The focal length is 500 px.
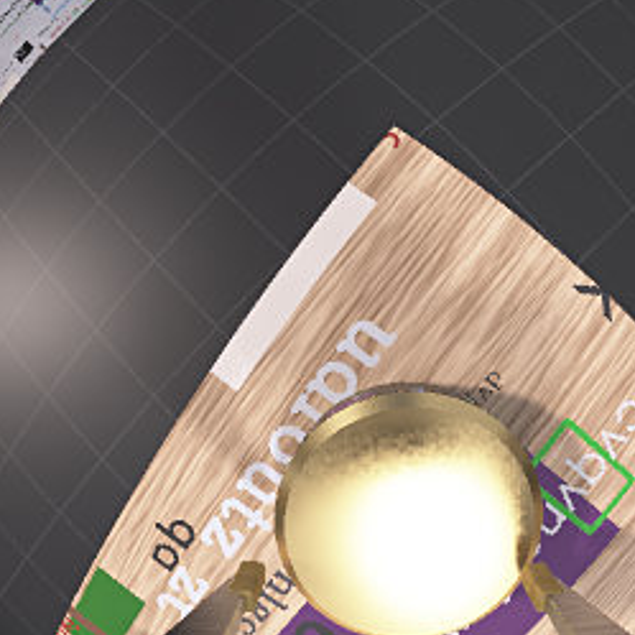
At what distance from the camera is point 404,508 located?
0.451 ft

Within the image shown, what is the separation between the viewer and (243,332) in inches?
7.07

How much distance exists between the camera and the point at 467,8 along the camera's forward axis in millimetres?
174

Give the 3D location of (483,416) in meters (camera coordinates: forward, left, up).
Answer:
(0.138, -0.048, -0.028)

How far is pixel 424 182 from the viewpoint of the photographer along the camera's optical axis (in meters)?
0.174

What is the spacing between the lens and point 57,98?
7.60 inches

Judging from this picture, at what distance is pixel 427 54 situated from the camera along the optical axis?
17.5cm

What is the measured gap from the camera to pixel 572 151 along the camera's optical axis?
0.552 ft

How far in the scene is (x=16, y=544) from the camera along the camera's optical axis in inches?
7.57

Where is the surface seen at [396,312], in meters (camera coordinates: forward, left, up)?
(0.174, -0.027, 0.002)
